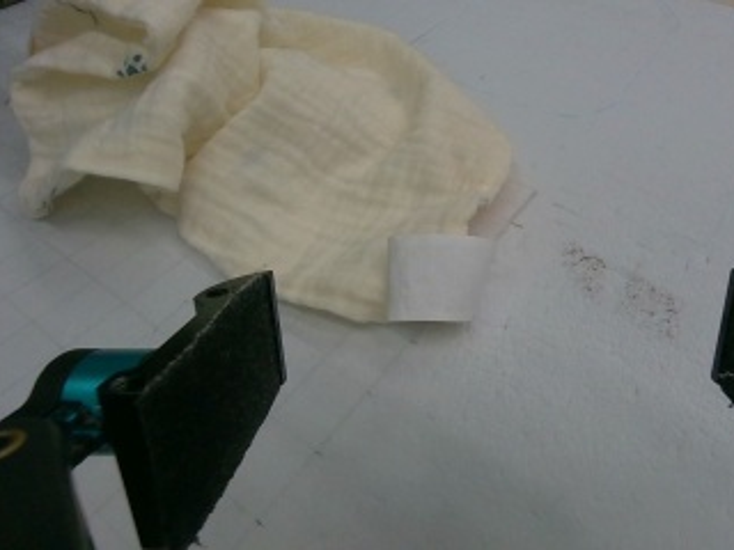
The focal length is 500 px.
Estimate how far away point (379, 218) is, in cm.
21.1
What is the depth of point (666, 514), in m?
0.139
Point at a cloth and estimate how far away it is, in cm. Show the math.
Location: (294, 134)
Edges: (26, 62), (476, 212)
Apparent span = sqrt((476 - 26)**2 + (212 - 62)**2) = 474 px
Actual span ~ 19.7 cm
Distance from the camera = focal length * actual span / apparent span = 500 * 19.7 / 474 = 20.8 cm
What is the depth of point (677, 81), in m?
0.289
